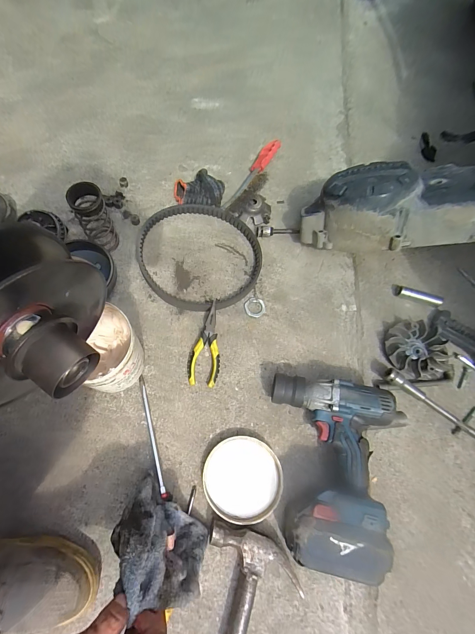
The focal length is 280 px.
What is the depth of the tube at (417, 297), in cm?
55.0
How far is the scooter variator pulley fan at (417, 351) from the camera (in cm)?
51.4
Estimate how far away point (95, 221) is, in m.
0.490
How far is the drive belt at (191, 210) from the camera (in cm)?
56.8
